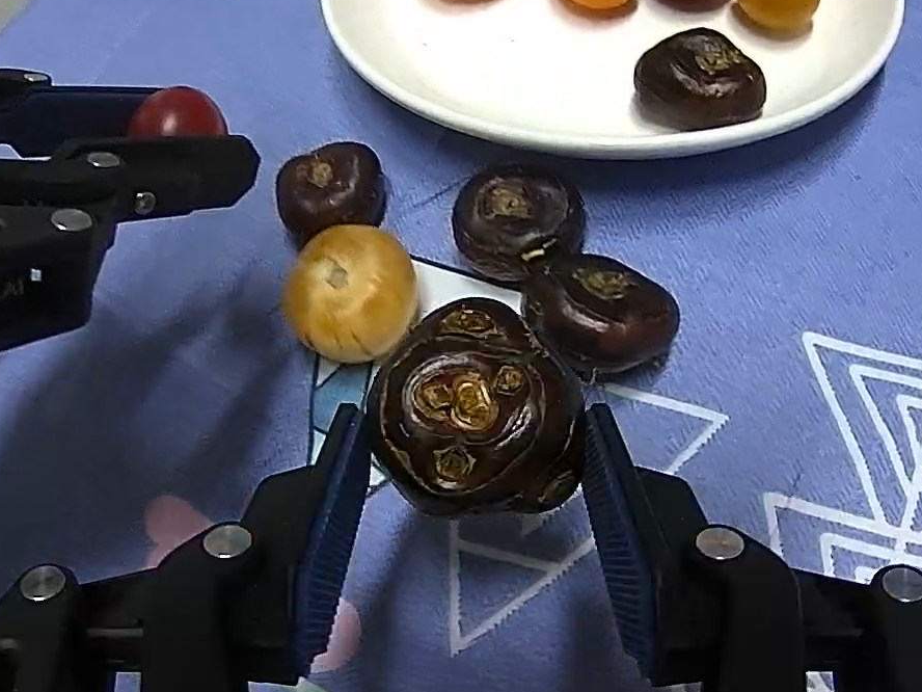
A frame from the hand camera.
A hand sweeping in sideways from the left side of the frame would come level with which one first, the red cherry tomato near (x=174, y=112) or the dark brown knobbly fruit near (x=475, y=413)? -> the red cherry tomato
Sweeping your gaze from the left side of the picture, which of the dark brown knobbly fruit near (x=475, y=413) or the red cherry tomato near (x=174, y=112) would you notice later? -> the dark brown knobbly fruit
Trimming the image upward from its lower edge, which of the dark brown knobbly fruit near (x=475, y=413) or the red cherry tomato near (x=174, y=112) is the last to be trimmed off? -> the red cherry tomato
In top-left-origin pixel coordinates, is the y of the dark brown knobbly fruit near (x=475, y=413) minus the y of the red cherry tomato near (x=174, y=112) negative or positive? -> positive
